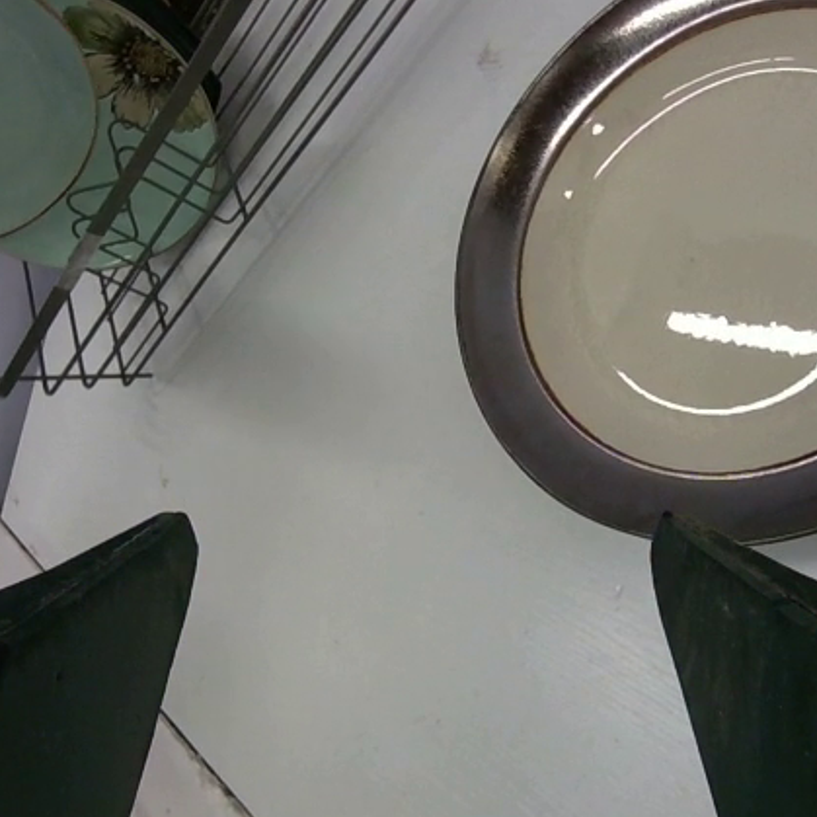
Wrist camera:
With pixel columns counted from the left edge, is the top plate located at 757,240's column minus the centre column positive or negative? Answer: positive
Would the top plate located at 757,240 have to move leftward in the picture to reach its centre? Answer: yes
